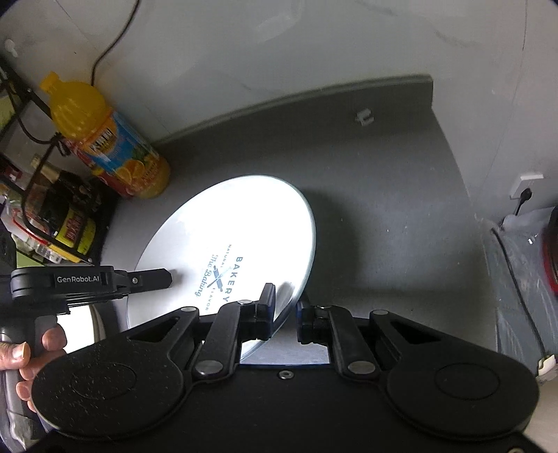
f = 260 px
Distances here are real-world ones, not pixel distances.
- Distance between the spot at (291,218) and the spot at (429,168) please
- 19.6 centimeters
- Find the distance between the spot at (140,206) and the spot at (99,108).
- 19.9 centimeters
- Looking at this photo, would you say the spot at (433,204) is nearer to the camera than the spot at (71,192)?
- yes
- Taking depth into account, what's the distance between the spot at (244,19) and the spot at (71,192)?
- 42.8 centimeters
- Need depth of the spot at (99,108) from the camera.
- 26.3 centimeters
- How much distance separates the camera from the spot at (244,19)?
- 22.0 centimeters
